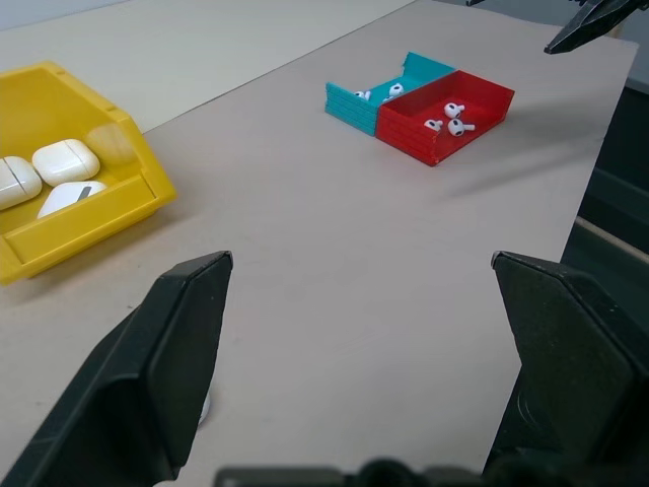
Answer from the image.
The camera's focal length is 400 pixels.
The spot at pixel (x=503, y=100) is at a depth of 40.2 centimetres.
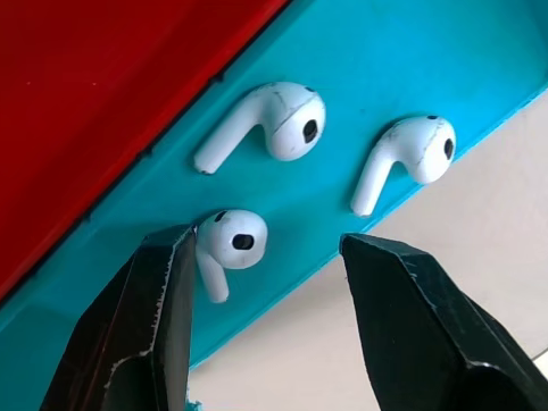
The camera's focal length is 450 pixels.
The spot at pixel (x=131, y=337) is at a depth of 6.1 centimetres.
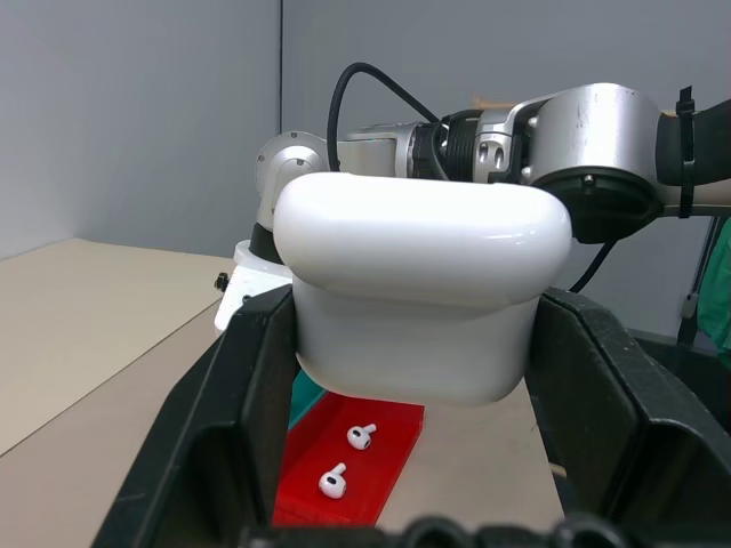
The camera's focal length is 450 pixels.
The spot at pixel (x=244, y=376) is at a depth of 6.6 centimetres.
